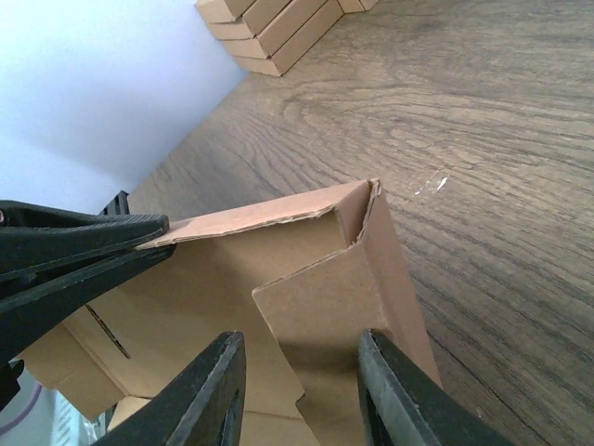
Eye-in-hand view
I want to know how far point x=27, y=41 is from the camera. Use inches. Reply in plain English. Answer: The z-distance from the camera to point x=27, y=41 is 21.6 in.
I want to know how far point x=90, y=405 is from the camera. Use inches. Reply in plain English. Answer: The z-distance from the camera to point x=90, y=405 is 9.8 in.
I want to know how far point x=208, y=271 is from the camera. Use inches. Reply in plain English. Answer: The z-distance from the camera to point x=208, y=271 is 5.6 in.
